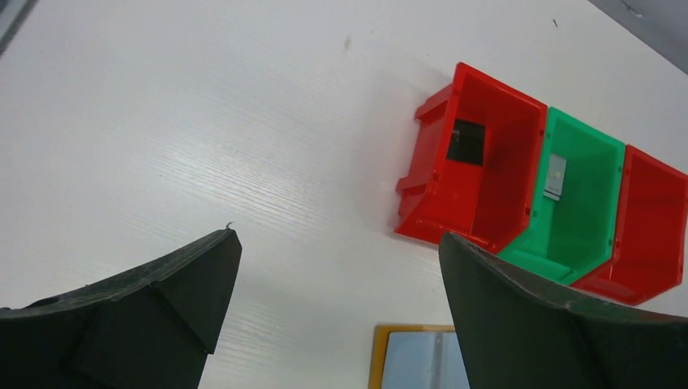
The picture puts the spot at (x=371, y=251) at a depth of 384 millimetres.
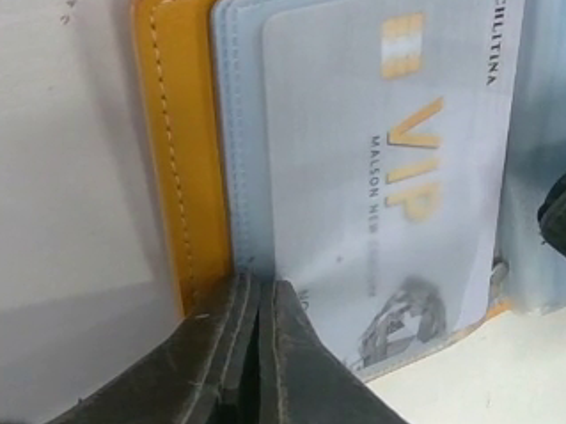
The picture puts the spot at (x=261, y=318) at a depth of 119 millimetres.
